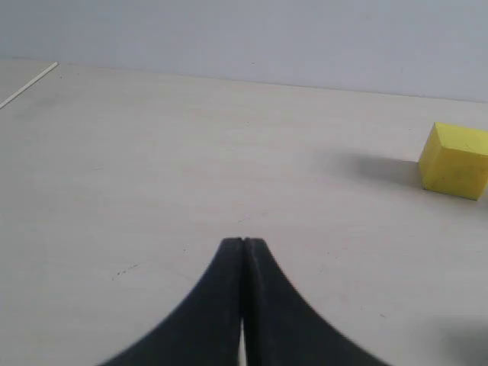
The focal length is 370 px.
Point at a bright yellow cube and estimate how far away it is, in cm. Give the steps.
Position in the image: (453, 163)
Endpoints: (449, 193), (462, 127)
Span in pixels = √((462 - 449)² + (193 - 127)²) = 67 px
True span ≈ 8.0 cm
Depth = focal length · true span / span in pixels = 370 · 8.0 / 67 = 44.2 cm
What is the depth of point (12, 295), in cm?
29.9
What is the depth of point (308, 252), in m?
0.35
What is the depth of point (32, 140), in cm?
47.8
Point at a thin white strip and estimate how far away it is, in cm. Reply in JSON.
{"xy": [53, 65], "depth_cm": 67.4}
